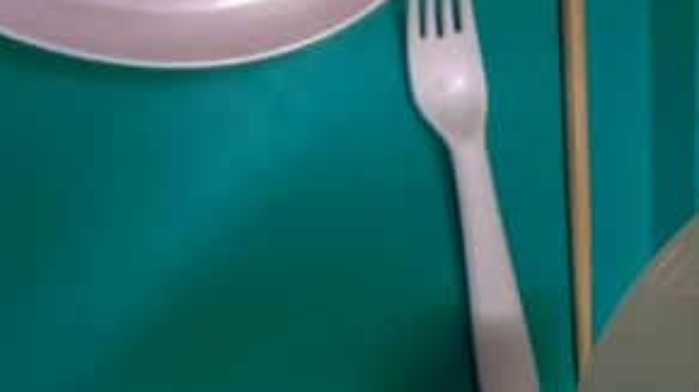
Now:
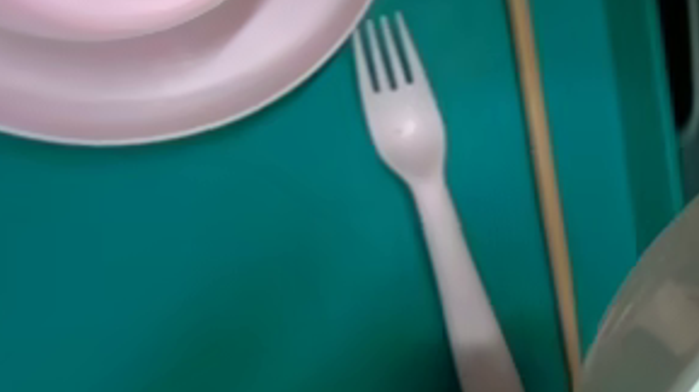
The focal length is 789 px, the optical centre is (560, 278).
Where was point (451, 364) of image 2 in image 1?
[469, 337]
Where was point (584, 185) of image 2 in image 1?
[611, 162]
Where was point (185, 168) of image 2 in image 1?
[206, 97]
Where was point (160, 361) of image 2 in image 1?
[159, 316]
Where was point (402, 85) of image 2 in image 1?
[450, 34]
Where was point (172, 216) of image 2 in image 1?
[187, 151]
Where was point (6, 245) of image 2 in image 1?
out of view
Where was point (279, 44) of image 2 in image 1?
out of view
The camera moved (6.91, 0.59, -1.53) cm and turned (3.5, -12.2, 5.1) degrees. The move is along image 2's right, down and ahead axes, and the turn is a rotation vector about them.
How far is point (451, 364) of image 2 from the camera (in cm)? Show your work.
Match in image 1: (469, 337)
Lens distortion: small
Without the rotation = (469, 337) rotated by (-3.5, 12.2, -5.1) degrees = (645, 386)
Shift in x = 645 - 451 = 194 px
Pixels from centre = 645 - 560 = 85 px
Depth = (focal length * move right - pixels from centre * move ahead) / shift = (789 * 6.91 - 85 * (-1.53)) / 194 = (5451.99 - (-130.05)) / 194 = 5582.04 / 194 = 28.8 cm
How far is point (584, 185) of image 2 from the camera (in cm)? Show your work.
Match in image 1: (611, 162)
Lens distortion: small
Without the rotation = (611, 162) rotated by (-3.5, 12.2, -5.1) degrees = (775, 196)
Shift in x = 775 - 584 = 191 px
Pixels from centre = 775 - 560 = 215 px
Depth = (focal length * move right - pixels from centre * move ahead) / shift = (789 * 6.91 - 215 * (-1.53)) / 191 = (5451.99 - (-328.95)) / 191 = 5780.94 / 191 = 30.3 cm
